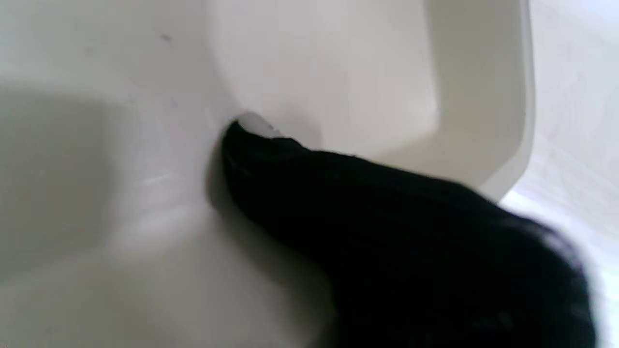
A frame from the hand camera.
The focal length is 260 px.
does the camera sit more than 6.9 inches from the spot at column 571, row 209
Yes.
How far is the spot at column 228, row 108 from me, looking through this camera, in inches? Reply in plain English.
4.5 inches or so.
What's the camera's distance to the spot at column 140, row 72, in inches? Reply in plain English.
Roughly 3.8 inches.
What is the distance between the spot at column 228, row 108 and the spot at column 571, row 209, measured point to point, in inches? Reply in plain English.
roughly 14.0 inches
Tell me how far it is between the spot at column 577, row 217 and the spot at column 594, row 123. Report lengths in inches. Reply in plain English.
Best guess: 4.4 inches.
The spot at column 316, row 138 vs the spot at column 577, row 217, which is nearer the lens? Reply in plain English.
The spot at column 316, row 138 is nearer.
Give an estimate of the distance between the spot at column 316, row 138 and the spot at column 546, row 176. Report lengths in inches. Reply in plain English.
I get 10.8 inches.
